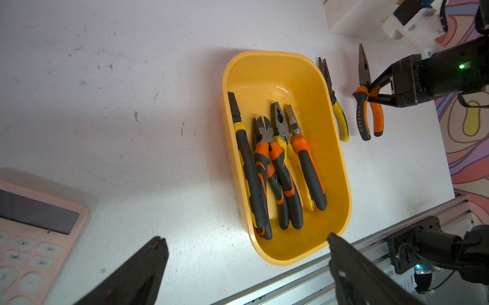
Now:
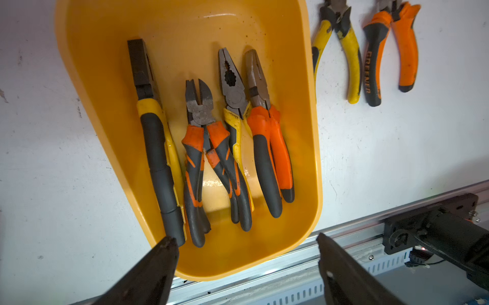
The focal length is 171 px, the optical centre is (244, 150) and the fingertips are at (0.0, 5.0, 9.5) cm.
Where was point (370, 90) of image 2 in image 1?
[362, 129]
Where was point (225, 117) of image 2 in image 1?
[278, 141]
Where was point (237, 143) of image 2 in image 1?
[285, 159]
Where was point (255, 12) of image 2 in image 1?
[289, 86]
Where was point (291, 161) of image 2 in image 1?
[320, 174]
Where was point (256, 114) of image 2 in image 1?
[298, 137]
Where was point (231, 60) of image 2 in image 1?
[280, 108]
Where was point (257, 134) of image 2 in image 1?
[301, 149]
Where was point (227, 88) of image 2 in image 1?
[278, 124]
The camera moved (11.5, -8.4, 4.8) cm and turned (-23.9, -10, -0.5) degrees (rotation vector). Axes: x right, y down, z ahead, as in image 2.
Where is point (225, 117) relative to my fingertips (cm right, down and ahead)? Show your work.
Match in image 1: (278, 141)
Lens distortion: small
Corrected for the turn = (278, 141) rotated by (23.9, 10, 0.5) degrees = (318, 61)
Parallax in x = 318 - 225 = 93 px
Pixels from centre = 318 - 244 = 74 px
Depth = (focal length * move right - pixels from centre * move ahead) / parallax = (171 * 11.5 - 74 * 4.8) / 93 = (1966.5 - 355.2) / 93 = 1611.3 / 93 = 17.3 cm
Right of the camera: about -1.9 cm
Down from the camera: about -3.2 cm
From the fingertips = (right, down, depth) - fingertips = (-1.9, -3.2, 17.3) - (0.0, 5.0, 9.5) = (-1.9, -8.2, 7.8) cm
Would closing now pinch that exact spot? no
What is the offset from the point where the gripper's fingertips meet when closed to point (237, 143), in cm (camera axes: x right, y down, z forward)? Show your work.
Match in image 1: (285, 159)
Lens distortion: small
Corrected for the turn = (285, 159) rotated by (23.9, 10, 0.5) degrees = (323, 83)
Parallax in x = 323 - 237 = 86 px
Pixels from centre = 323 - 244 = 79 px
Depth = (focal length * move right - pixels from centre * move ahead) / parallax = (171 * 11.5 - 79 * 4.8) / 86 = (1966.5 - 379.2) / 86 = 1587.3 / 86 = 18.5 cm
Right of the camera = (x - centre x) * depth / focal length = (237 - 244) * 18.5 / 171 = -0.8 cm
Down from the camera = (y - centre y) * depth / focal length = (143 - 150) * 18.5 / 171 = -0.8 cm
From the fingertips = (right, down, depth) - fingertips = (-0.8, -0.8, 18.5) - (0.0, 5.0, 9.5) = (-0.8, -5.8, 9.0) cm
Would closing now pinch that exact spot? no
